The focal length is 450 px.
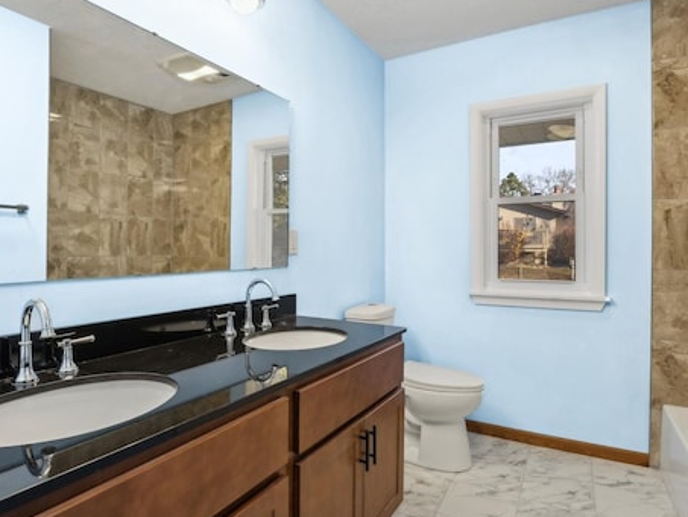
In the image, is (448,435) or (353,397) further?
(448,435)

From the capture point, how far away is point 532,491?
2.18 metres

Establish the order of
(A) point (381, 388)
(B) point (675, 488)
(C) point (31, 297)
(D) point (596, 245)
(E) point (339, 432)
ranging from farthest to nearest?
1. (D) point (596, 245)
2. (B) point (675, 488)
3. (A) point (381, 388)
4. (E) point (339, 432)
5. (C) point (31, 297)

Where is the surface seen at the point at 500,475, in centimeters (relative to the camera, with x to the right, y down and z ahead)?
(79, 110, 233)

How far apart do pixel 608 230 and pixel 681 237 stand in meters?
0.32

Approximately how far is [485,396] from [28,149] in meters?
2.64

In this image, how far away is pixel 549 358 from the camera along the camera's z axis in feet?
8.68

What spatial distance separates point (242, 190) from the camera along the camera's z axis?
178 cm

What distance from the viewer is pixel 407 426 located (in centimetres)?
274

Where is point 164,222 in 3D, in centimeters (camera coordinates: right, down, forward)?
(-60, -12, 147)

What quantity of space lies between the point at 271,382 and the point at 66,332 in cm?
60

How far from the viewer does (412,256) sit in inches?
119

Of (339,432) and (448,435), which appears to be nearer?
(339,432)

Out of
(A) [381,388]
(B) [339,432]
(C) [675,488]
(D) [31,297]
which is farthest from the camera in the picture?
(C) [675,488]

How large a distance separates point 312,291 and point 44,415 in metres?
1.43

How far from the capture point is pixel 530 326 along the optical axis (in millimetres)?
2688

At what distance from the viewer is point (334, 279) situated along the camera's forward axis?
249cm

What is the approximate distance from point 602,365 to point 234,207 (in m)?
2.15

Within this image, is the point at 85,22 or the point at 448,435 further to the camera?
the point at 448,435

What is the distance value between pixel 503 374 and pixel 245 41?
2302 mm

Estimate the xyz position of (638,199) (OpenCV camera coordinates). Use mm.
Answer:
(1547, -309, 2430)

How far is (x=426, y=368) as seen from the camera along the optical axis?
2.56 meters

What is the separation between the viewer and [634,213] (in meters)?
2.44
